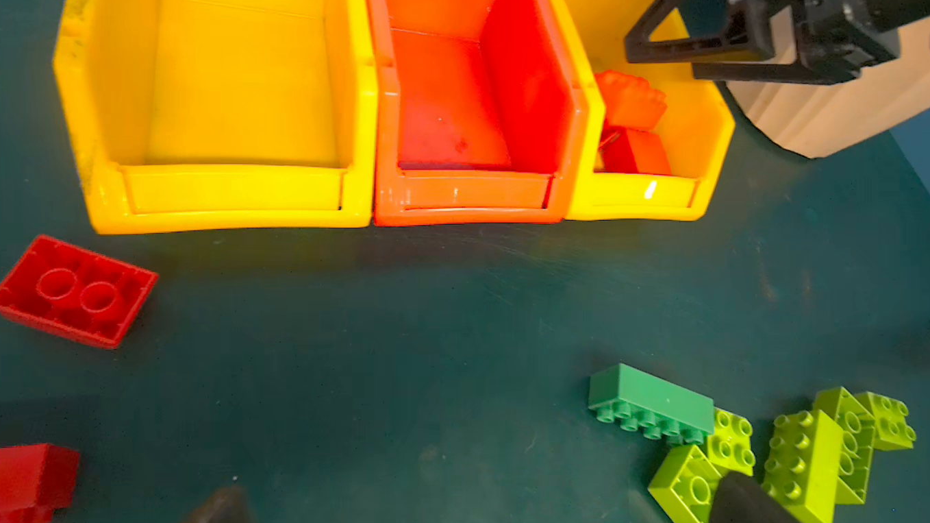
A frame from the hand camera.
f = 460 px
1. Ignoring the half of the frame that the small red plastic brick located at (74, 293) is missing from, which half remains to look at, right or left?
Left
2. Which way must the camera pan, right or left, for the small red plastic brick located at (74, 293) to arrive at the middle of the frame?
Left
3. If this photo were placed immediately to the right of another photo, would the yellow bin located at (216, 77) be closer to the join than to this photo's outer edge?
Yes
